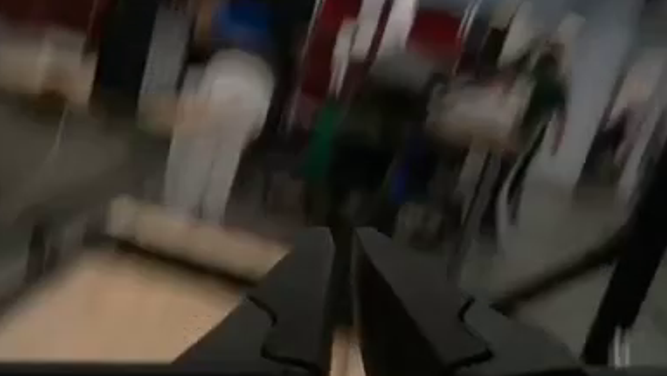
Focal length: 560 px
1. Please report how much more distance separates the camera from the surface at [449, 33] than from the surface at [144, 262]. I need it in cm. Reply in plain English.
The extra depth of the surface at [449, 33] over the surface at [144, 262] is 235 centimetres.
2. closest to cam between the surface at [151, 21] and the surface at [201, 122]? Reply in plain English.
Of the surface at [151, 21] and the surface at [201, 122], the camera is closer to the surface at [151, 21].
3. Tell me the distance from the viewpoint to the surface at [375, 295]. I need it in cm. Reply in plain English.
From the lens, the surface at [375, 295] is about 9 centimetres away.
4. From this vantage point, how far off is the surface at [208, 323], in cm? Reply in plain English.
Measured from the camera, the surface at [208, 323] is 70 centimetres away.
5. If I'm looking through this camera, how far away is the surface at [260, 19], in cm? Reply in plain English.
The camera depth at the surface at [260, 19] is 384 centimetres.
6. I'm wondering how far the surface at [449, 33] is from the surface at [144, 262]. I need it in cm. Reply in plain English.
Between the surface at [144, 262] and the surface at [449, 33], the distance is 270 centimetres.
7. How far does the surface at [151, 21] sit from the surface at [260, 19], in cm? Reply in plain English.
The straight-line distance between the surface at [260, 19] and the surface at [151, 21] is 208 centimetres.
